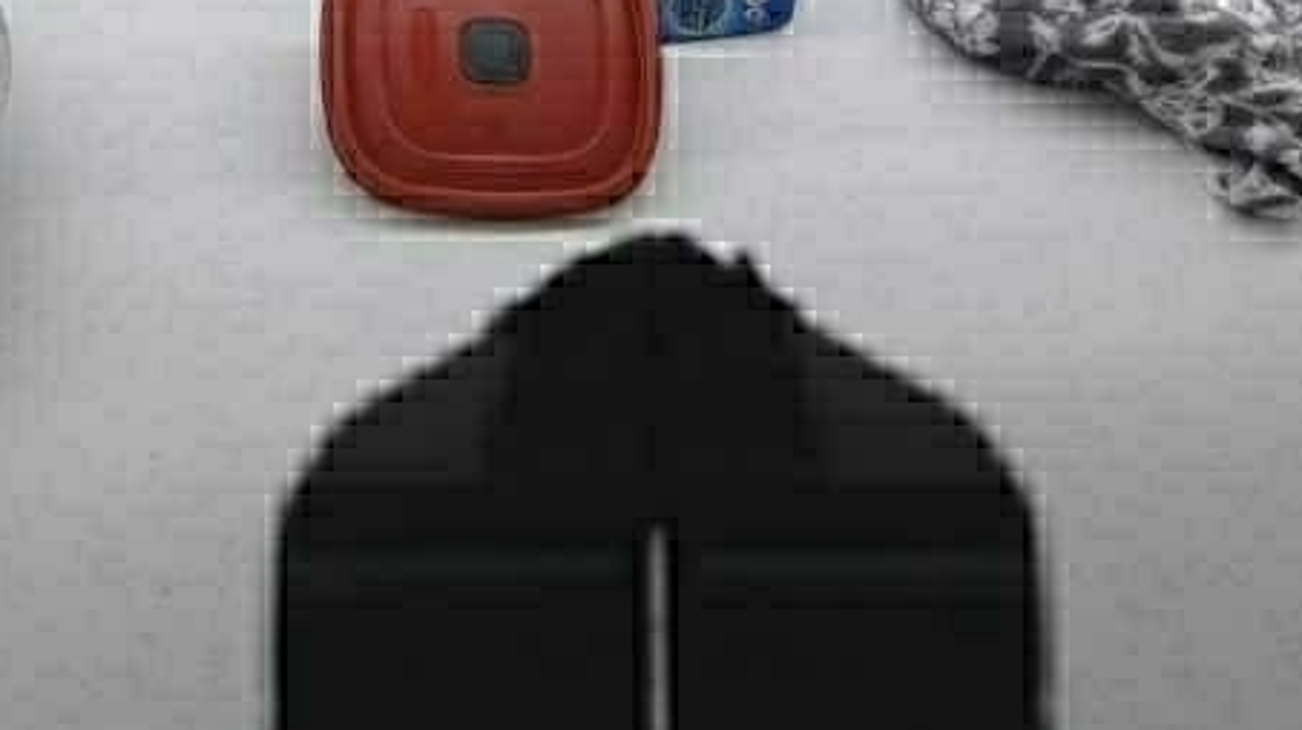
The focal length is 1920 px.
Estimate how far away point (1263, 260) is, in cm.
81.6
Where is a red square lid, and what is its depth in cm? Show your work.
Position in the image: (490, 27)
Endpoints: (323, 58), (656, 58)
Size in pixels = 656 − 323 = 333 px
Physical size ≈ 13.6 cm
Depth = focal length × physical size ÷ size in pixels = 1920 × 13.6 ÷ 333 = 78.4 cm
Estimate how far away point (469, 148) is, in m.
0.767
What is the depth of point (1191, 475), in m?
0.710
